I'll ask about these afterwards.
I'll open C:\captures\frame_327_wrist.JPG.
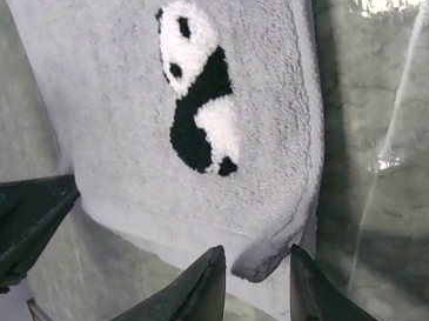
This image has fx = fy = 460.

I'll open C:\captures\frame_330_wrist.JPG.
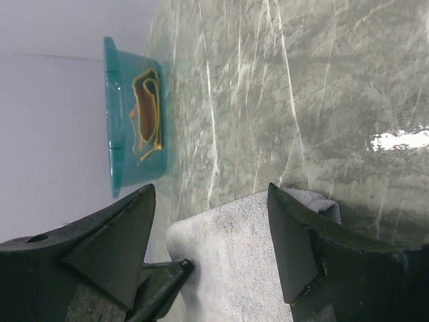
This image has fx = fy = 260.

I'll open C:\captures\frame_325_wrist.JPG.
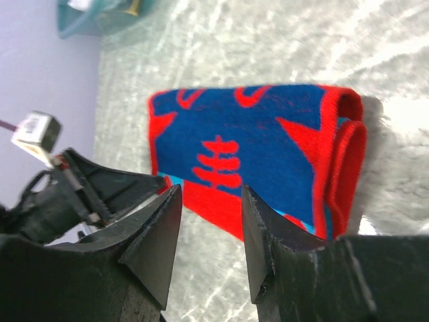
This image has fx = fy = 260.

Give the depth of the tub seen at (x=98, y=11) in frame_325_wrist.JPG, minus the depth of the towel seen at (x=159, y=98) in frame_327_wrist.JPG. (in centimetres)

16.1

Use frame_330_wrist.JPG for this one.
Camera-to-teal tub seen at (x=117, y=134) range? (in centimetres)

35.7

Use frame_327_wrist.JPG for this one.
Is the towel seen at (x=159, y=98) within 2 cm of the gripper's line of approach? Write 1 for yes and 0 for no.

0

